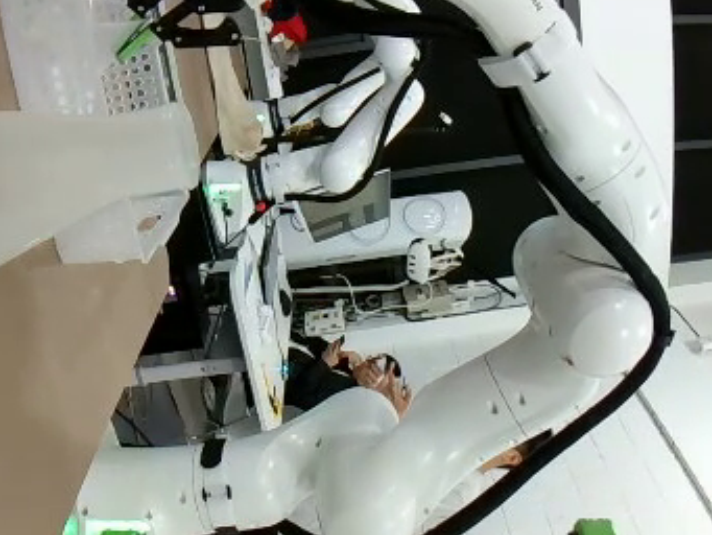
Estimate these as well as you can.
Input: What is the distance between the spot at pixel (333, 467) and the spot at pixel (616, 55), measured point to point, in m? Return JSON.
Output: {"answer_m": 4.20}
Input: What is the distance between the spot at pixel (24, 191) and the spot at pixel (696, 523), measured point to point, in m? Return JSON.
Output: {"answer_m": 3.49}
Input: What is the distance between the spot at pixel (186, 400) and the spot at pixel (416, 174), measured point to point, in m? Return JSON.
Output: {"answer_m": 2.14}
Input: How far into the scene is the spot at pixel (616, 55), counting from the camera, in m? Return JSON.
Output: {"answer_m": 4.36}
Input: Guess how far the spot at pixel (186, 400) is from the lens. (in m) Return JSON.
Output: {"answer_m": 3.95}
